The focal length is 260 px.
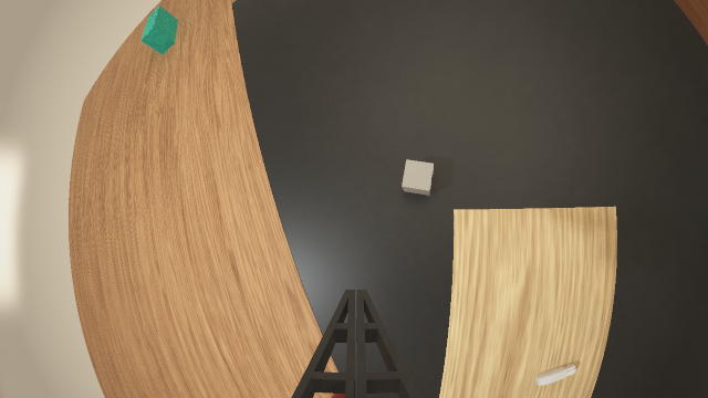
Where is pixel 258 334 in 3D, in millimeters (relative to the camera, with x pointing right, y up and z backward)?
(-459, -650, -1091)

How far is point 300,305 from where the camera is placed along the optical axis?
1054mm

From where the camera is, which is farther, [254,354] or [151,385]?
[151,385]

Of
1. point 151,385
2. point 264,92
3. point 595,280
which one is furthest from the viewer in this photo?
point 151,385

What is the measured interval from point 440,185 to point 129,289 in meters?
2.331

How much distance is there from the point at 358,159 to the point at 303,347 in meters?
1.026

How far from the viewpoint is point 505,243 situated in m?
0.249

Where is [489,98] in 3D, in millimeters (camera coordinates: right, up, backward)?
(165, 122, -275)

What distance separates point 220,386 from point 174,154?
1.488 metres

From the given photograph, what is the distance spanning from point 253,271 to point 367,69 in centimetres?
108.2

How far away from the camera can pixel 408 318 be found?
26.6 cm

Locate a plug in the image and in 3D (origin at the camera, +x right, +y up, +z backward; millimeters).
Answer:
(554,375), at (230, -202, -190)

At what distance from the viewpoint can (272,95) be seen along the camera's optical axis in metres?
0.365

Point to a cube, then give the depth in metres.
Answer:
(417, 177), 0.259 metres

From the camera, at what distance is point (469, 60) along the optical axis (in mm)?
289

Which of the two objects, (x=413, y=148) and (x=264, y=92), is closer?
(x=413, y=148)

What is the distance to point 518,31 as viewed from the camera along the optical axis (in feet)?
0.896

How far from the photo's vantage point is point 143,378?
52.83 inches

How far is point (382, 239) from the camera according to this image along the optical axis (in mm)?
288
